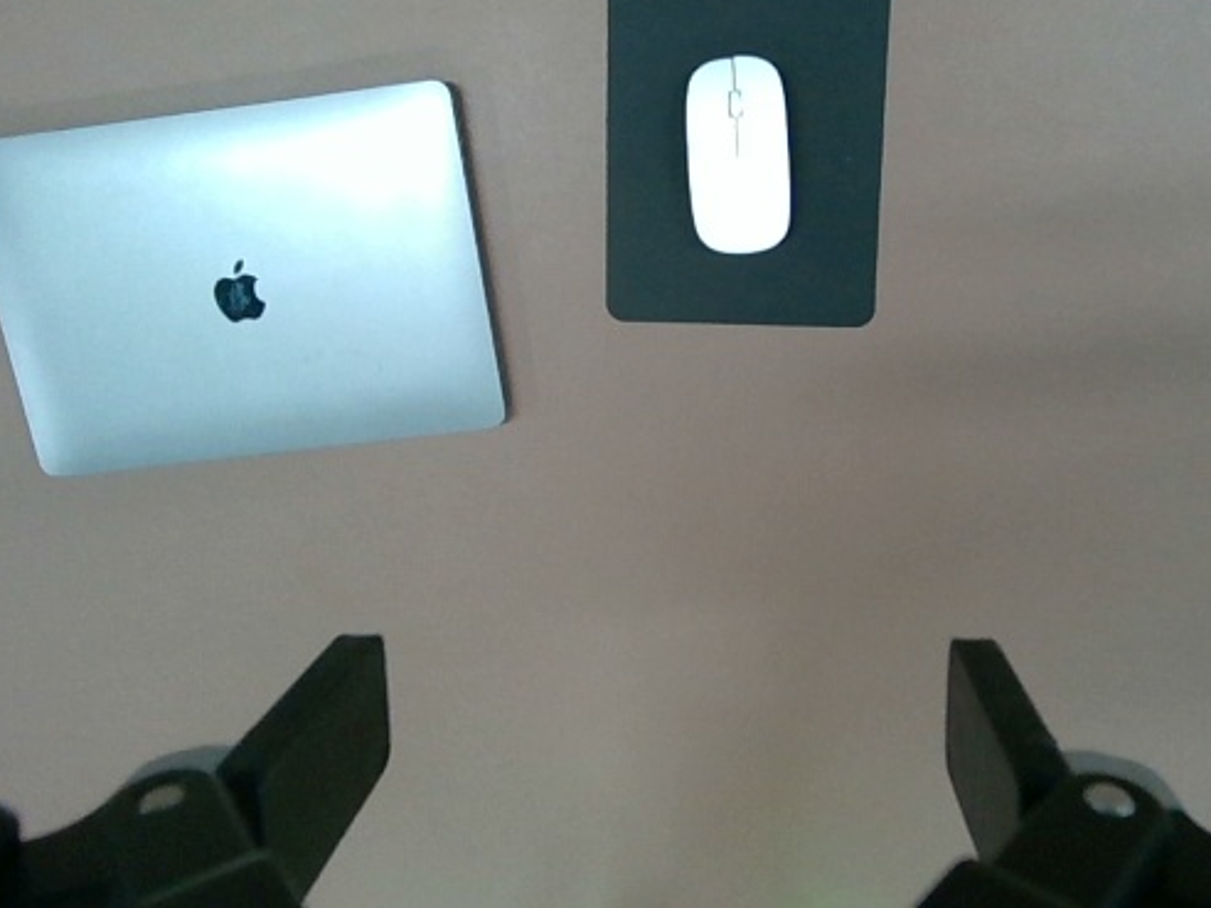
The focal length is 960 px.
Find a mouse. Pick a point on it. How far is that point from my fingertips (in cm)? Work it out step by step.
Where the fingertips would meet: at (666, 688), depth ≈ 16.4 cm
Mouse: at (737, 126), depth ≈ 54.2 cm
Ahead = object depth - fingertip depth = 54.2 - 16.4 = 37.8 cm
Right of the fingertips ≈ 1.6 cm
Down from the fingertips ≈ -17.7 cm
Distance = √(ahead² + right² + down²) = √(37.8² + 1.6² + (-17.7)²) = 41.8 cm
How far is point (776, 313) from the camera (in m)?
0.591
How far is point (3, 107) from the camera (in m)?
0.569
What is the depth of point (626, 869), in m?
0.666
